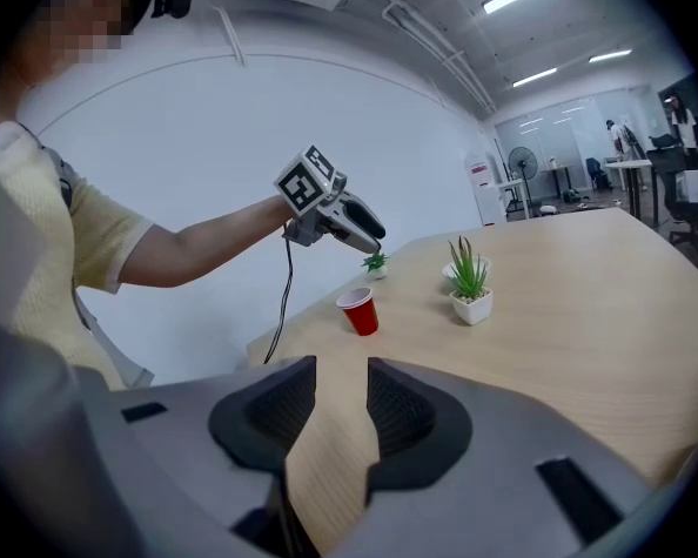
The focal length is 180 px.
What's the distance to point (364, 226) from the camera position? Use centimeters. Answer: 32.0 centimeters
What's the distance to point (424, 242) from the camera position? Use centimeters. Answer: 86.4 centimeters
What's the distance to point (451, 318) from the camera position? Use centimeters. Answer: 28.6 centimeters
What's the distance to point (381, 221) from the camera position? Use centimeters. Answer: 93.8 centimeters
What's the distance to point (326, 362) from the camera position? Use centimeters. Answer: 31.5 centimeters
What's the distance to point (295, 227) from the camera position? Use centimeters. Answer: 29.1 centimeters
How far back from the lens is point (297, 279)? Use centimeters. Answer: 67.4 centimeters
